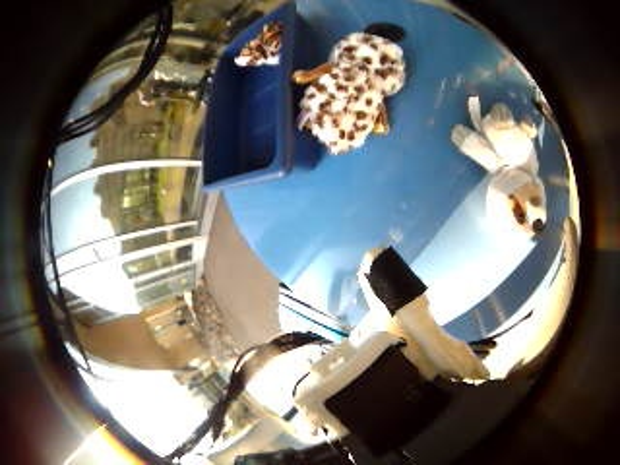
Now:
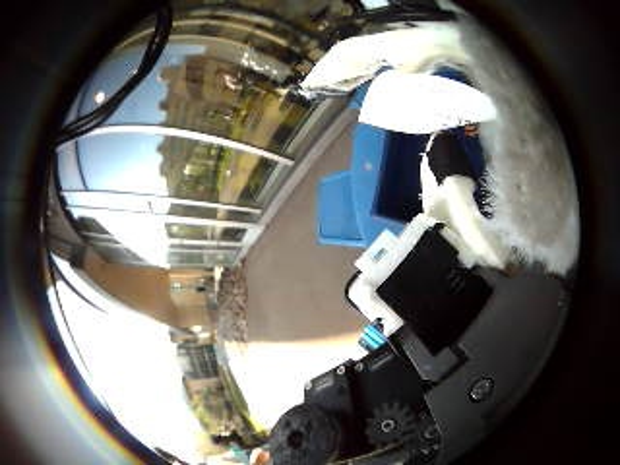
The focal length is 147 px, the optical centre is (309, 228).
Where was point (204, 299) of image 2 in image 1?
[189, 330]
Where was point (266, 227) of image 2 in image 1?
[210, 236]
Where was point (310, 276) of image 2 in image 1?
[261, 270]
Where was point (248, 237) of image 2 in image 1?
[198, 251]
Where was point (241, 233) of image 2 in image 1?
[190, 250]
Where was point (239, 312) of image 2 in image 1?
[220, 330]
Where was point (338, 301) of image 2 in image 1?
hidden
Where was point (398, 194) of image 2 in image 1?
[239, 158]
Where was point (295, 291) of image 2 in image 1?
[254, 290]
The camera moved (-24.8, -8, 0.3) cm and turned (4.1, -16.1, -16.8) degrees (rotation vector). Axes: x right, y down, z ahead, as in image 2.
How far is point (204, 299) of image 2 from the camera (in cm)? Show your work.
In image 1: (189, 330)
Lens distortion: too large to triangulate
Depth by eye ~ 490.1 cm
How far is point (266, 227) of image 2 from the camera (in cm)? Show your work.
In image 1: (210, 236)
Lens distortion: too large to triangulate
Depth by eye ~ 281.4 cm
